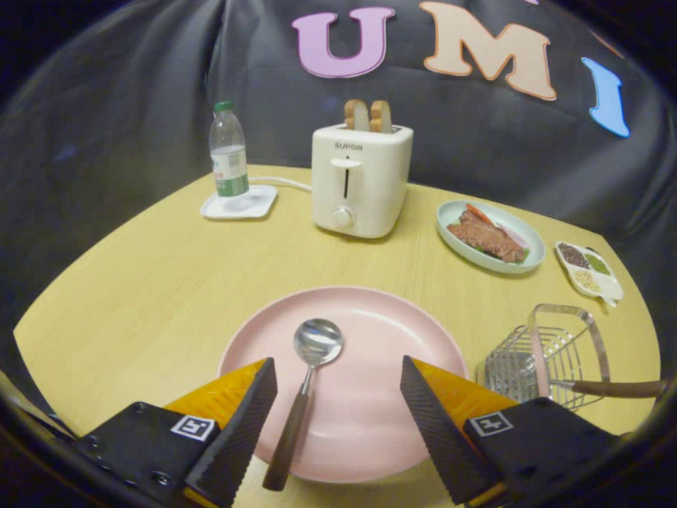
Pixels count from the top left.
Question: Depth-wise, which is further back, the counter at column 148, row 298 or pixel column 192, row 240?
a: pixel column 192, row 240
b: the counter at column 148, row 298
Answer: a: pixel column 192, row 240

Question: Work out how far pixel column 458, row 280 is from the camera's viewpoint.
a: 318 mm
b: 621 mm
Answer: a: 318 mm

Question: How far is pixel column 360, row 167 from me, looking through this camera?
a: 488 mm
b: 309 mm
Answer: b: 309 mm

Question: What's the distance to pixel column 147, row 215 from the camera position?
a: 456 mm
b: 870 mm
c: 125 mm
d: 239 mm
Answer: a: 456 mm

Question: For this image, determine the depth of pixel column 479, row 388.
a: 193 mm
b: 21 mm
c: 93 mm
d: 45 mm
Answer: c: 93 mm

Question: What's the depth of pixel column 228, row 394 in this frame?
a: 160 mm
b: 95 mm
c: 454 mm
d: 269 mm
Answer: b: 95 mm

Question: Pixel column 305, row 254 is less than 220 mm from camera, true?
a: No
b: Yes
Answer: a: No

